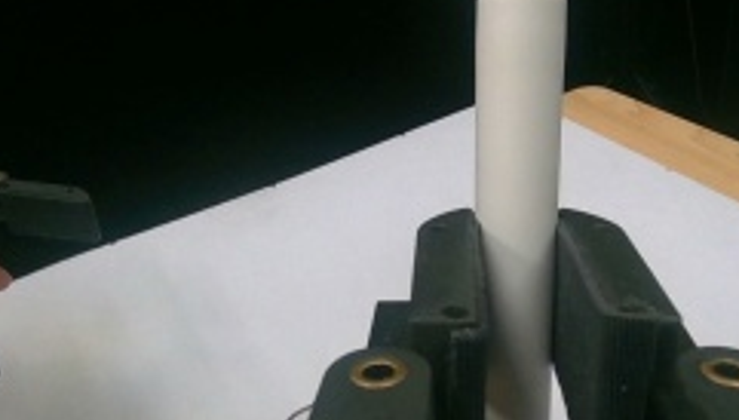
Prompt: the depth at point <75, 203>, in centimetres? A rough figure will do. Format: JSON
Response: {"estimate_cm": 31}

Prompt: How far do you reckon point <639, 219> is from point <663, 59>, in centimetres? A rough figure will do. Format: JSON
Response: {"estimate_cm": 133}

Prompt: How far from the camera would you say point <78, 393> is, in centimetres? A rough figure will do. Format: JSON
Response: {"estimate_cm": 40}

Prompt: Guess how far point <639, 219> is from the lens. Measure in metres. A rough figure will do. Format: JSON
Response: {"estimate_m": 0.44}

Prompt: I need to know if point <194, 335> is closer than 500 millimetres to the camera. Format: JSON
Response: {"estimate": true}

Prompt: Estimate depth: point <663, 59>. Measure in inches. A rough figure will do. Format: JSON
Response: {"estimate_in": 63}

